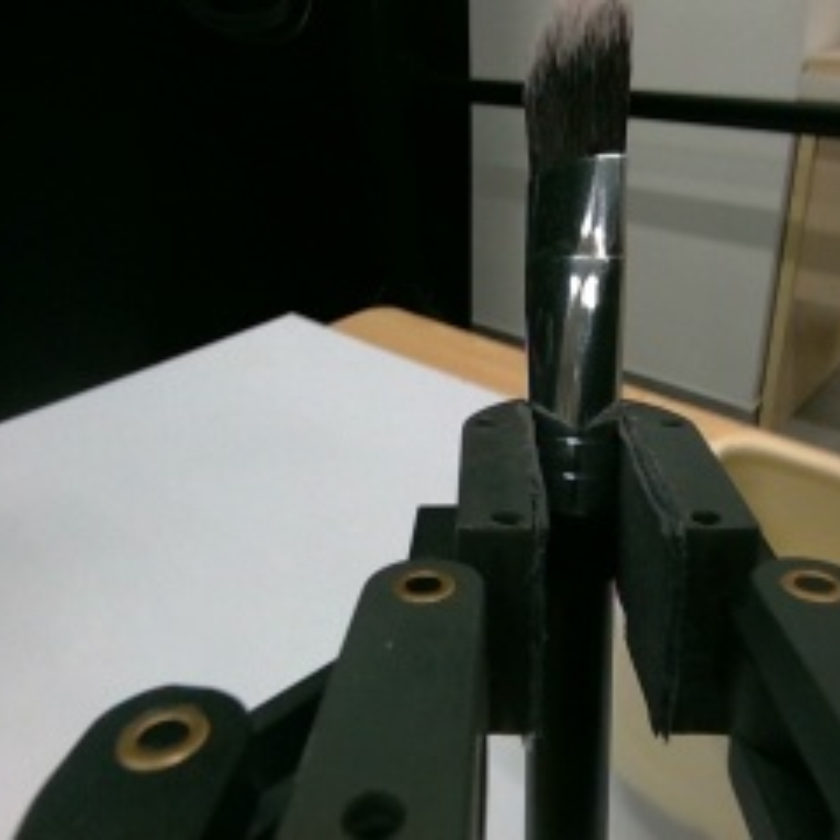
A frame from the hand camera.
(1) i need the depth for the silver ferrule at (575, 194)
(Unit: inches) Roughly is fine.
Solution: 3 inches
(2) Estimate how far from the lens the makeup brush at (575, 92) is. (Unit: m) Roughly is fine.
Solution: 0.08 meters
